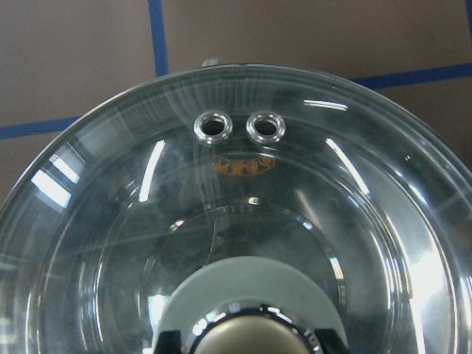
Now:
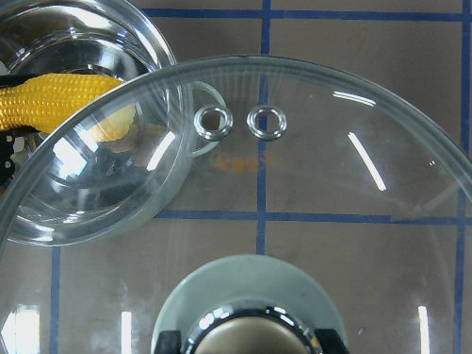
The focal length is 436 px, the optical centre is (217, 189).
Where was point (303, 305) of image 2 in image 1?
moved
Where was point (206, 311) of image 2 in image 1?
moved
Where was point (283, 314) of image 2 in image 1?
moved
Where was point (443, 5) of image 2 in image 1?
out of view
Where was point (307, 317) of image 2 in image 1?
moved
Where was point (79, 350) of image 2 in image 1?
out of view
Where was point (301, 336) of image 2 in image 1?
moved
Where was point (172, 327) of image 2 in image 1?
moved
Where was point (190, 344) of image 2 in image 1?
moved
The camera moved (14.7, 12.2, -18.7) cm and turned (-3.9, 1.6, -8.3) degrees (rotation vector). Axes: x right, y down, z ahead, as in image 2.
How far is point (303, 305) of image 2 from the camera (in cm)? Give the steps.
Same point in image 1: it moved, so can't triangulate
Estimated depth ≈ 16.2 cm
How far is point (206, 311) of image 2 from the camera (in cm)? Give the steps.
Same point in image 1: it moved, so can't triangulate
Estimated depth ≈ 16.0 cm
